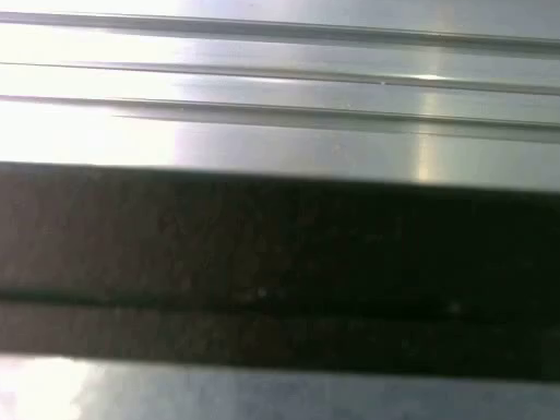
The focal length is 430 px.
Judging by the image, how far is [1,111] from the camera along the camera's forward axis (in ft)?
0.66

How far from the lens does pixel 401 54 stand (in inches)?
8.34

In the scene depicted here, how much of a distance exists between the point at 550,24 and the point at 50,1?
234mm

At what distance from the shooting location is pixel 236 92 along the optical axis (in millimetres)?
209

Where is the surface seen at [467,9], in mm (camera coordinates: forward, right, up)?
(209, 88, 94)

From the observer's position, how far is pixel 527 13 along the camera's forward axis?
210 millimetres

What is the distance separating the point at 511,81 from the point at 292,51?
108mm

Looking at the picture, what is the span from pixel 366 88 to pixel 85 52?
0.14 m

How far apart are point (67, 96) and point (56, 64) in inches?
0.61

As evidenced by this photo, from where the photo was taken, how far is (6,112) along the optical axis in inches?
7.92

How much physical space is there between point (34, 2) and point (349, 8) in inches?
5.72

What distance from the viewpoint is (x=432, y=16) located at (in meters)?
0.21

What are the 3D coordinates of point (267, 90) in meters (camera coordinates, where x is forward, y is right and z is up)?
(0.210, -0.006, 0.058)

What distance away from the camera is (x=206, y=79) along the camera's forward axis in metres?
0.21

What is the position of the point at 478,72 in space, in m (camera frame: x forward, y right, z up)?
(0.215, 0.096, 0.067)

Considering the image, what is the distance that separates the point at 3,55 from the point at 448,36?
210 mm

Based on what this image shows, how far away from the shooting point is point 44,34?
7.86 inches

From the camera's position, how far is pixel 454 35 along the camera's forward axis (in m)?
0.21
